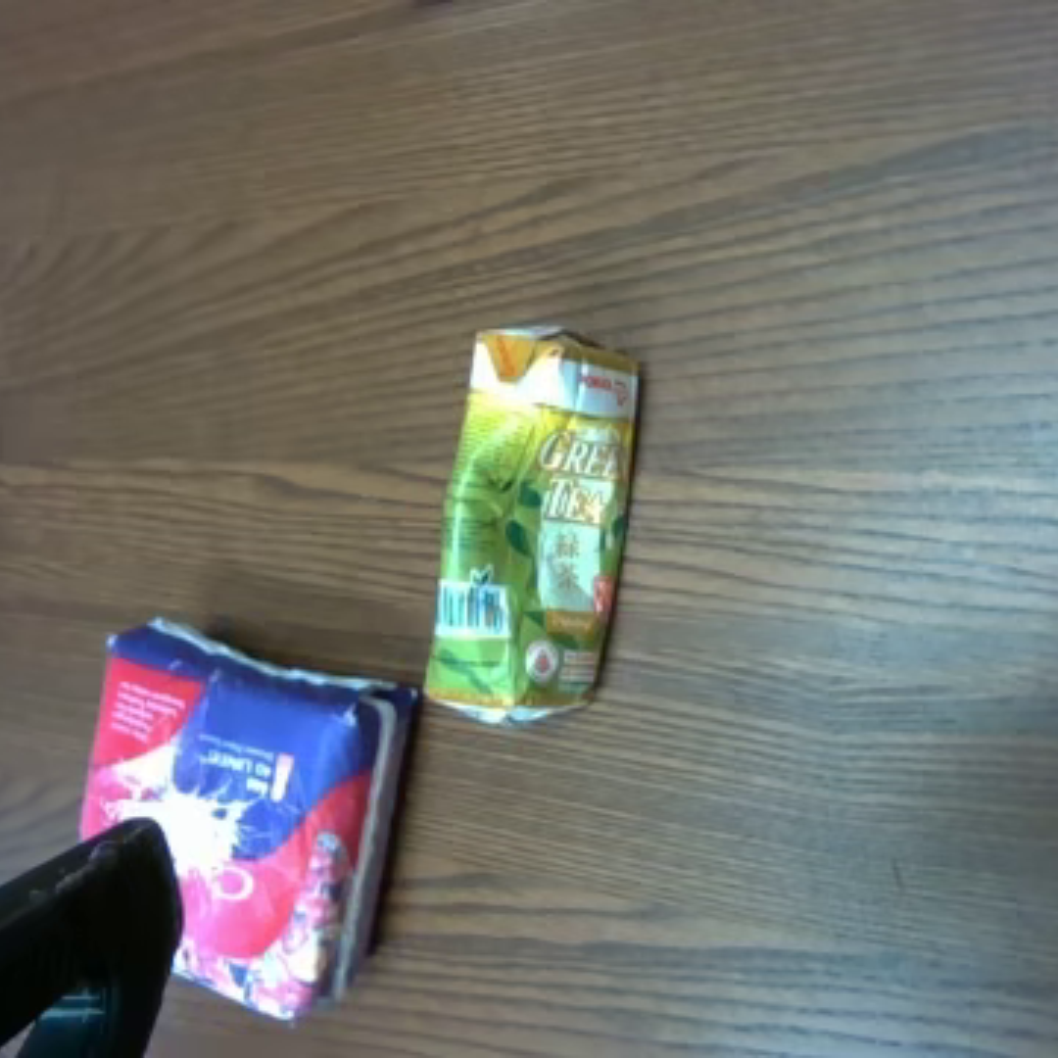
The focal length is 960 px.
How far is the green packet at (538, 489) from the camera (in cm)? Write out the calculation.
Real size ~ 13.4 cm
Edge pixels: (514, 721), (555, 329)
Apparent size = sqrt((555 - 514)**2 + (721 - 329)**2) = 394 px
Depth = focal length * real size / apparent size = 960 * 13.4 / 394 = 32.6 cm
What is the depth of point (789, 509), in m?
0.346
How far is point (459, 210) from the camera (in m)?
0.413
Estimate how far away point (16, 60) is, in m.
0.541
